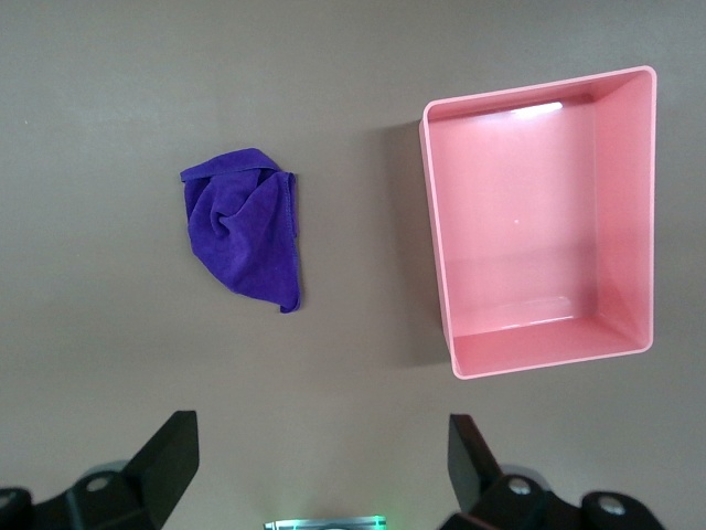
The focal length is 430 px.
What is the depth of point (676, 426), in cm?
64.8
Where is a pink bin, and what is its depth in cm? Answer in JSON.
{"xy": [541, 170], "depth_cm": 55.3}
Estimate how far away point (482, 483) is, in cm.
11.3
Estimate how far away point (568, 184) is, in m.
0.557
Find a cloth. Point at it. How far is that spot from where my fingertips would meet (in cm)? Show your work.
Where the fingertips would meet: at (327, 422), depth ≈ 16.4 cm
Cloth: at (241, 214), depth ≈ 51.7 cm
Forward = object depth − fingertip depth = 51.7 − 16.4 = 35.3 cm
Right of the fingertips ≈ -12.8 cm
Down from the fingertips ≈ -12.3 cm
Total distance = √(forward² + right² + down²) = √(35.3² + (-12.8)² + (-12.3)²) = 39.5 cm
